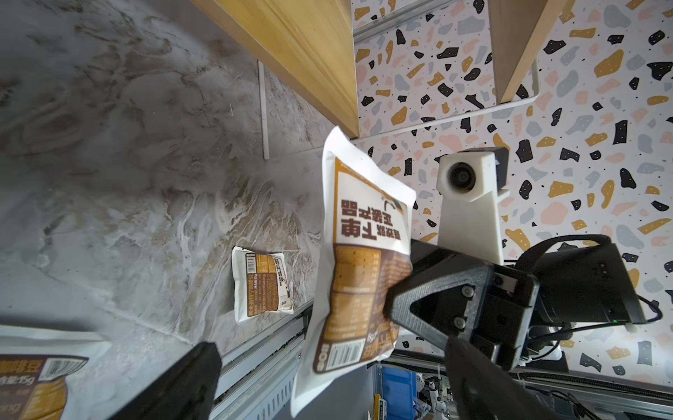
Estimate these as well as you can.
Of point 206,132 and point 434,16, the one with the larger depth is point 434,16.
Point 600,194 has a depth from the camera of 22.9 inches.
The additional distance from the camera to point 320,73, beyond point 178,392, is 6.2 inches.
